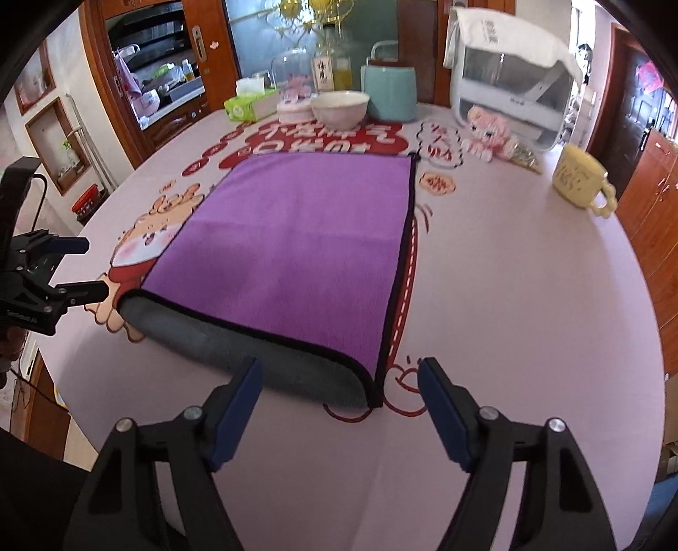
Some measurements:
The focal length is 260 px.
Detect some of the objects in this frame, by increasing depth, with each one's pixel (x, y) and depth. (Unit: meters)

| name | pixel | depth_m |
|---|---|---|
| purple cloth | [305, 247] | 0.256 |
| pink plush toy | [492, 135] | 0.310 |
| white bowl | [341, 110] | 0.365 |
| teal canister | [391, 88] | 0.366 |
| green tissue box | [253, 108] | 0.473 |
| wooden cabinet | [160, 132] | 1.039 |

